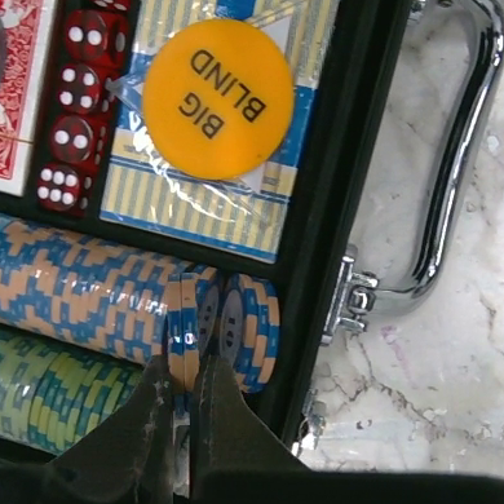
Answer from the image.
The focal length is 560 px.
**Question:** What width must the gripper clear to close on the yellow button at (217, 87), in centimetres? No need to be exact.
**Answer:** 5 cm

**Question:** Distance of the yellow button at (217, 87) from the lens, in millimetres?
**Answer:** 174 mm

